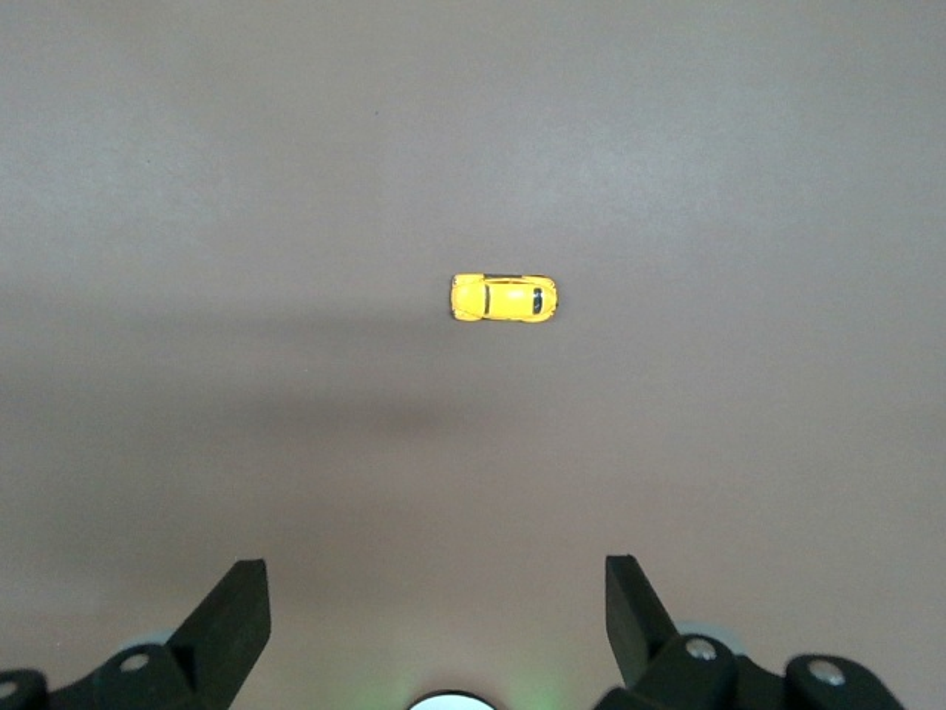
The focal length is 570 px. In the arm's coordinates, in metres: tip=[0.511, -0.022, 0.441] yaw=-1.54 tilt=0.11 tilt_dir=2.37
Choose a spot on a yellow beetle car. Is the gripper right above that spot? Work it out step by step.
Yellow beetle car: at (481, 296)
Going straight down, the gripper lands at: (496, 332)
Offset right in the picture: about -0.013 m
Offset up in the picture: about 0.041 m
Picture right, in the arm's axes = (cos(yaw), sin(yaw)) = (cos(-1.54), sin(-1.54)) = (0.031, -1.000)
Picture up, in the arm's axes = (-sin(yaw), cos(yaw)) = (1.000, 0.031)
Move = offset right * picture right + offset up * picture up = -0.013 * (0.031, -1.000) + 0.041 * (1.000, 0.031) = (0.041, 0.014) m
Target = tip + move = (0.511, -0.022) + (0.041, 0.014) = (0.552, -0.008) m
Length of the move = sqrt(0.041^2 + 0.014^2) = 0.043 m
Lined up (within 0.02 m)? 0.043 >= 0.02, so no
